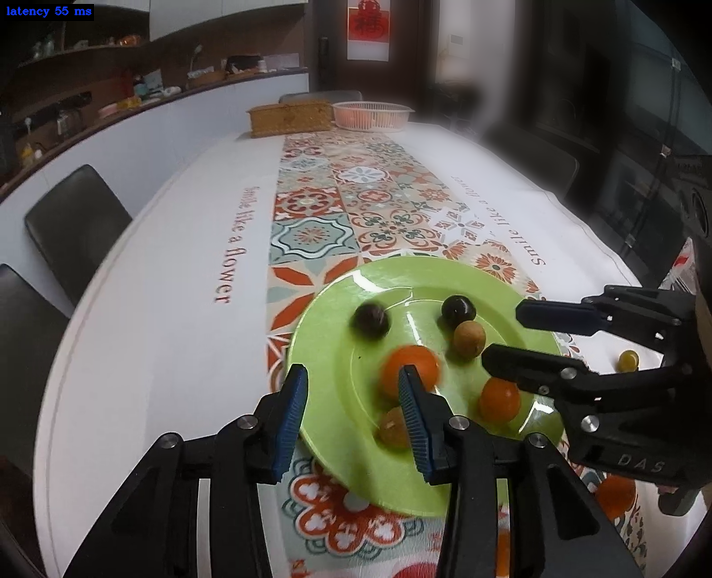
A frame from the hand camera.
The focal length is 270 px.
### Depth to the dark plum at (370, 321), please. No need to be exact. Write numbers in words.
Twenty centimetres.

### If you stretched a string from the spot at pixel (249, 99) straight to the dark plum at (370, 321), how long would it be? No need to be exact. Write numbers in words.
One hundred seventy-six centimetres.

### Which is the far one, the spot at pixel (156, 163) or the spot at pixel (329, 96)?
The spot at pixel (156, 163).

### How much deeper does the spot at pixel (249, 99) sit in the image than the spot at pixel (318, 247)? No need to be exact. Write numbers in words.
Ninety-six centimetres.

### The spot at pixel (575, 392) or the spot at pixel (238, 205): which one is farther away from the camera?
The spot at pixel (238, 205).

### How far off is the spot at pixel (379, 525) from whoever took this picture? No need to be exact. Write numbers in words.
Twelve centimetres.

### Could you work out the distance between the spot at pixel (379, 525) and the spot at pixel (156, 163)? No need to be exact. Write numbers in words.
One hundred sixty-four centimetres.

